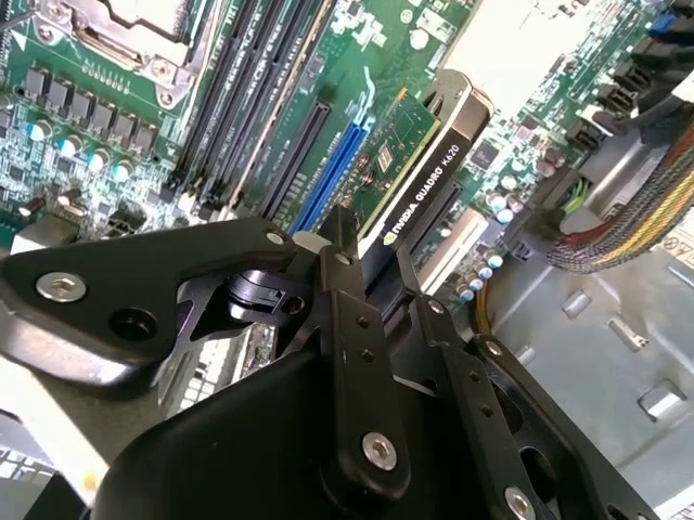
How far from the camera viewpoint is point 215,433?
0.200 ft

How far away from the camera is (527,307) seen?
230 millimetres

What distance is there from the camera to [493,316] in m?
0.249

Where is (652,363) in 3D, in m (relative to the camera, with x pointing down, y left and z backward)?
(0.039, -0.115, -0.160)

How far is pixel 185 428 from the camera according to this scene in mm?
60

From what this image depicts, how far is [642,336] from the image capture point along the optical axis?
0.548ft

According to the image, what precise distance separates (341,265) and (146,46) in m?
0.155

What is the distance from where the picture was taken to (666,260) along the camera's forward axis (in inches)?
6.78

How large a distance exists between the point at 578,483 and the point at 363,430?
50mm

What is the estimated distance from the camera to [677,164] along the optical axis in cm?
15.4

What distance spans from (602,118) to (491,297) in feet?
0.364

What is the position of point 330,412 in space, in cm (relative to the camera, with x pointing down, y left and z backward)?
(2.4, 0.2, -6.8)

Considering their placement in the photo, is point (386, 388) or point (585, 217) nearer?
point (386, 388)

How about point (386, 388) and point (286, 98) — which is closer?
point (386, 388)

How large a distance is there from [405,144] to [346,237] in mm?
34

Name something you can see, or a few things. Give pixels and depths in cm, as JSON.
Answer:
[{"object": "gpu", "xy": [418, 174], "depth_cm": 12.4}, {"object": "motherboard", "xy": [272, 65], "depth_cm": 20.0}]

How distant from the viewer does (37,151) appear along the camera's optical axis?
0.713 ft

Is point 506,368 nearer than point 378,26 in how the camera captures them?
Yes
